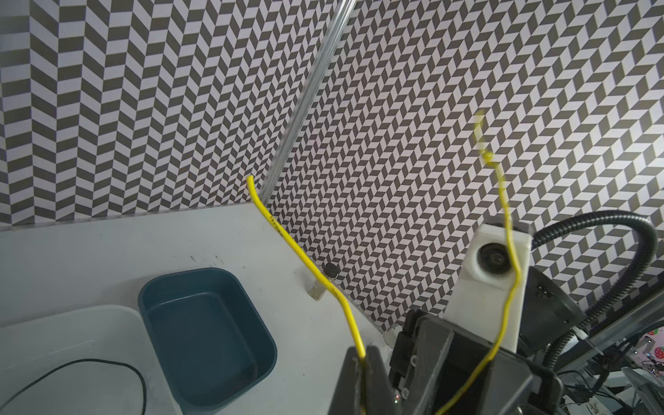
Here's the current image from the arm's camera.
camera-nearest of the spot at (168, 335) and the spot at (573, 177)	spot at (168, 335)
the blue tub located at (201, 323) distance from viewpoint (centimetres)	48.5
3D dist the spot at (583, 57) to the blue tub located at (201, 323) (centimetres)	93.8
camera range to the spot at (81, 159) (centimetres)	43.3
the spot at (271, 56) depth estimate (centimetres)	58.1
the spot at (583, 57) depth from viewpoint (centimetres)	47.1
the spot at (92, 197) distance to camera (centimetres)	48.7
